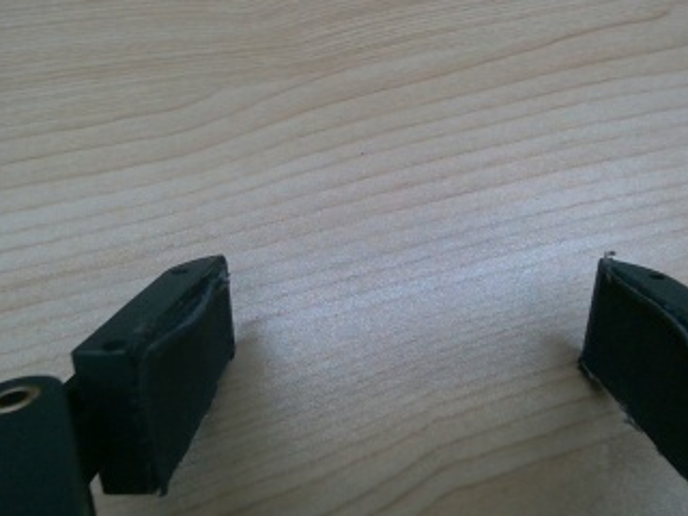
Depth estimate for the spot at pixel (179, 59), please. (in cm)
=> 15.4 cm.
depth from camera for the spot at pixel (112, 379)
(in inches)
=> 2.5 in.
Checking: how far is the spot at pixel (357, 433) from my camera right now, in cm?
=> 10.2 cm.
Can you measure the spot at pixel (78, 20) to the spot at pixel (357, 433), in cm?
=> 16.4 cm.
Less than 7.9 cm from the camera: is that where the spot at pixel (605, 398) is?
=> No.
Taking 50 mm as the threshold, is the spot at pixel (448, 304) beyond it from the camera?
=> Yes.
